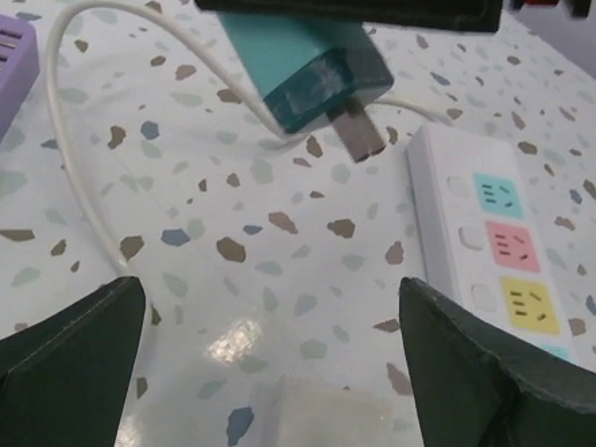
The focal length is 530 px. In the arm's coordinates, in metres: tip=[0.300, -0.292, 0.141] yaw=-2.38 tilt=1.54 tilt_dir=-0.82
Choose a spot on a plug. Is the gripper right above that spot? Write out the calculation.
Plug: at (314, 69)
Spot straight below the gripper: (198, 426)
Offset right in the image ≈ -0.002 m
Offset up in the image ≈ 0.037 m
Image right, in the arm's axes = (cos(yaw), sin(yaw)) = (cos(-2.38), sin(-2.38)) = (-0.724, -0.690)
Image up, in the arm's axes = (-sin(yaw), cos(yaw)) = (0.690, -0.724)
Move = offset right * image right + offset up * image up = -0.002 * (-0.724, -0.690) + 0.037 * (0.690, -0.724) = (0.027, -0.025) m
Goal = tip + move = (0.300, -0.292) + (0.027, -0.025) = (0.327, -0.317) m
Distance to move = sqrt(0.027^2 + (-0.025)^2) = 0.037 m
Lined up (within 0.02 m)? 0.037 >= 0.02, so no
